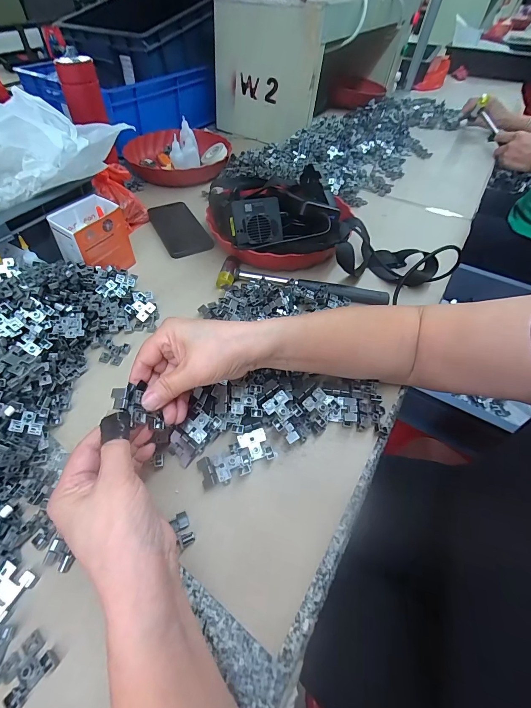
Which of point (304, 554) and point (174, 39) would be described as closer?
point (304, 554)

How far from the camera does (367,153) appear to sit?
0.82 metres

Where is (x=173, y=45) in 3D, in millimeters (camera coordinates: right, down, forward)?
(-232, -774, 721)

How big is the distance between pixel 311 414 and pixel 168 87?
0.92m

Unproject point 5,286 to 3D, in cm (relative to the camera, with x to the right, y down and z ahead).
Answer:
(-29.6, -7.8, 32.6)

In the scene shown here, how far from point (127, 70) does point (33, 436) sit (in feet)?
3.11

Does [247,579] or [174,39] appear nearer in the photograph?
[247,579]

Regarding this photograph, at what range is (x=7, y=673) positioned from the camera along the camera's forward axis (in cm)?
21.9

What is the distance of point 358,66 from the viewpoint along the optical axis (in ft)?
3.21

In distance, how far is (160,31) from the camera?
0.69m

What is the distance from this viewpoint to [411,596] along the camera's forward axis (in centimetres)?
42.1

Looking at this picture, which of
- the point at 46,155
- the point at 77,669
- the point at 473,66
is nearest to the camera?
the point at 77,669

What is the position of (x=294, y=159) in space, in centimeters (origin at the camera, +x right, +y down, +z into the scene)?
(5.9, -42.9, 68.0)

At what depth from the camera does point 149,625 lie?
18.0 centimetres

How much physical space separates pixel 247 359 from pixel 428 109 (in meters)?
1.28

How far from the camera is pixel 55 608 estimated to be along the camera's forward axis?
0.801 feet

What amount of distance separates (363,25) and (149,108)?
56.3 centimetres

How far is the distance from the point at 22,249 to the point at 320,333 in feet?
1.34

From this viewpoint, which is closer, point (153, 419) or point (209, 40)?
point (153, 419)

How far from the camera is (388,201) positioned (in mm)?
698

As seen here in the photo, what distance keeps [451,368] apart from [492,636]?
29.1 centimetres

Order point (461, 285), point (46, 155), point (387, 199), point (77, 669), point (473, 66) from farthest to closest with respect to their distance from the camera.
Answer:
point (473, 66) → point (461, 285) → point (387, 199) → point (46, 155) → point (77, 669)

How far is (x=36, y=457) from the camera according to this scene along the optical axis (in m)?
0.30
